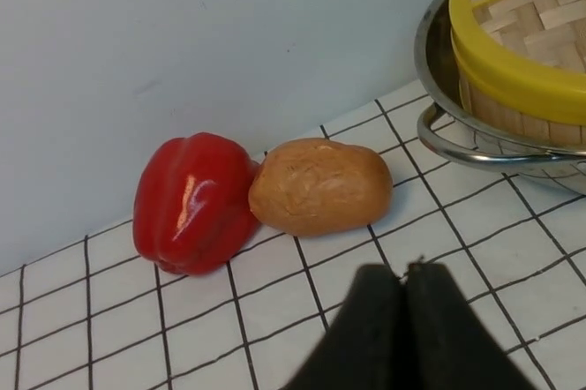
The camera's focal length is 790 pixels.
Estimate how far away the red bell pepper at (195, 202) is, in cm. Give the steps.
Actual size ≈ 9.1 cm
Endpoints: (195, 134), (195, 274)
Size in the image = 274 − 134 = 140 px
Depth = focal length × actual size / size in the image = 790 × 9.1 / 140 = 51.4 cm
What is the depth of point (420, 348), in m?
0.091
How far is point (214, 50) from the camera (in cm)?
56.6
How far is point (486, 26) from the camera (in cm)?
49.3
